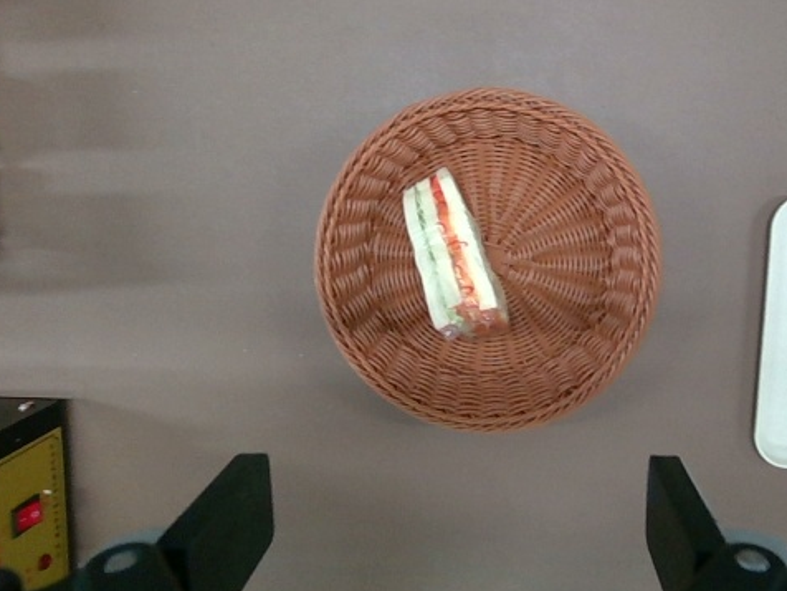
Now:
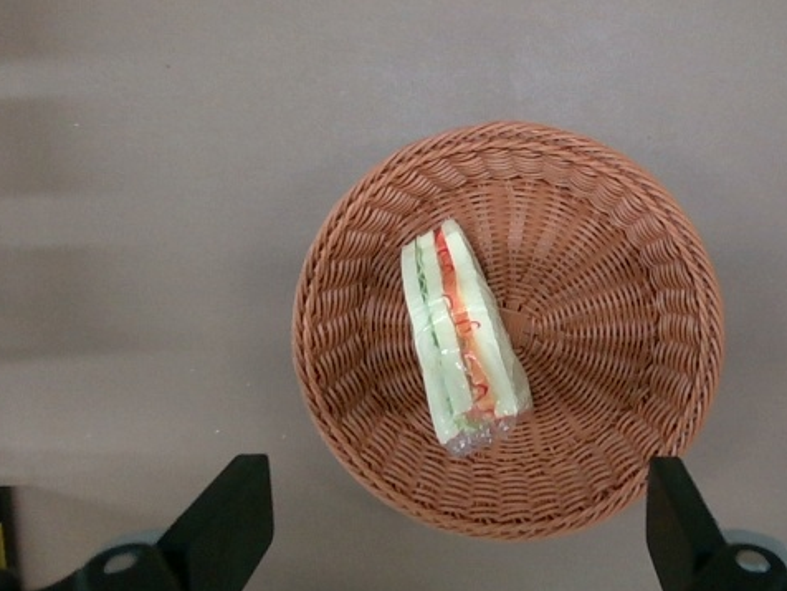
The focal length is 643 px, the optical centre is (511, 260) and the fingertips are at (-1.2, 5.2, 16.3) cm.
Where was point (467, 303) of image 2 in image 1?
[457, 228]
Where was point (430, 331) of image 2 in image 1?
[428, 250]
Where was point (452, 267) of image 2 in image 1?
[445, 203]
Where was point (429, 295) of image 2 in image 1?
[426, 224]
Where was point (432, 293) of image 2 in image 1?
[429, 222]
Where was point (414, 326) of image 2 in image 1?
[414, 249]
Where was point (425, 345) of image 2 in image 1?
[424, 259]
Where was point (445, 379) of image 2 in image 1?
[440, 282]
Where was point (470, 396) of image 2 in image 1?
[460, 294]
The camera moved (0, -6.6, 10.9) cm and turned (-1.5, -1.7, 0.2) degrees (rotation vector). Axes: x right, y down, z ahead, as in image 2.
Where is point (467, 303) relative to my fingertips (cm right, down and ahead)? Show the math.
Match in image 1: (457, 228)
Lens distortion: small
With the camera's turn undone = (457, 228) rotated by (1.5, 1.7, -0.2) degrees = (476, 211)
Parallax in y = 211 - 303 = -92 px
Pixels from centre = 211 - 260 = -49 px
Depth = (focal length * move down - pixels from centre * move ahead) / parallax = (643 * (-6.6) - (-49) * 10.9) / (-92) = (-4243.8 - (-534.1)) / (-92) = -3709.7 / (-92) = 40.3 cm
Right of the camera = (x - centre x) * depth / focal length = (467 - 511) * 40.3 / 643 = -2.8 cm
Down from the camera = (y - centre y) * depth / focal length = (303 - 260) * 40.3 / 643 = 2.7 cm
From the fingertips = (right, down, depth) - fingertips = (-2.8, 2.7, 40.3) - (-1.2, 5.2, 16.3) = (-1.6, -2.5, 24.0) cm
Between the fingers? no
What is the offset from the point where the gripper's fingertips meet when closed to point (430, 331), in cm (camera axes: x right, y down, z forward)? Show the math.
Match in image 1: (428, 250)
Lens distortion: small
With the camera's turn undone = (428, 250) rotated by (1.5, 1.7, -0.2) degrees = (447, 233)
Parallax in y = 233 - 331 = -98 px
Pixels from centre = 233 - 260 = -27 px
Depth = (focal length * move down - pixels from centre * move ahead) / parallax = (643 * (-6.6) - (-27) * 10.9) / (-98) = (-4243.8 - (-294.3)) / (-98) = -3949.5 / (-98) = 40.3 cm
Right of the camera = (x - centre x) * depth / focal length = (430 - 511) * 40.3 / 643 = -5.1 cm
Down from the camera = (y - centre y) * depth / focal length = (331 - 260) * 40.3 / 643 = 4.4 cm
From the fingertips = (right, down, depth) - fingertips = (-5.1, 4.4, 40.3) - (-1.2, 5.2, 16.3) = (-3.9, -0.8, 24.0) cm
Between the fingers? no
